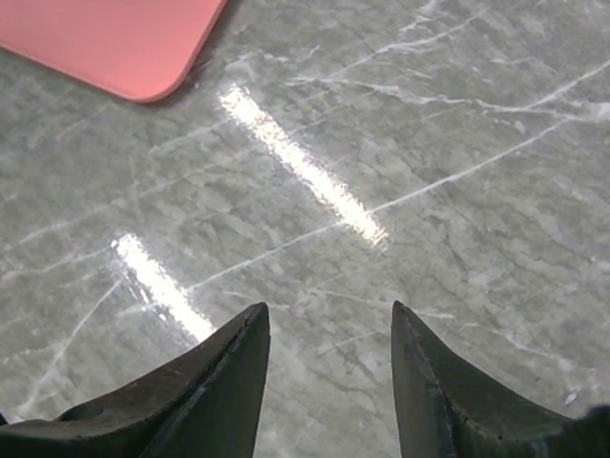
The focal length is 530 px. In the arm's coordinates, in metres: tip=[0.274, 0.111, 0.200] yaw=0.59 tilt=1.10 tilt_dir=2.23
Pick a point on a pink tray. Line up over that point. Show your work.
Pink tray: pixel (116, 10)
Spot straight below the gripper: (379, 346)
Offset right in the picture ≈ -0.201 m
Offset up in the picture ≈ 0.255 m
Picture right, in the arm's axes = (cos(yaw), sin(yaw)) = (cos(0.59), sin(0.59)) = (0.831, 0.556)
Picture up, in the arm's axes = (-sin(yaw), cos(yaw)) = (-0.556, 0.831)
Move = offset right × picture right + offset up × picture up = -0.201 × (0.831, 0.556) + 0.255 × (-0.556, 0.831) = (-0.309, 0.100) m
New position = tip + move = (0.274, 0.111) + (-0.309, 0.100) = (-0.035, 0.211) m
Length of the move = √((-0.309)² + 0.100²) = 0.325 m
Already lined up (within 0.02 m)? 0.325 ≥ 0.02, so no
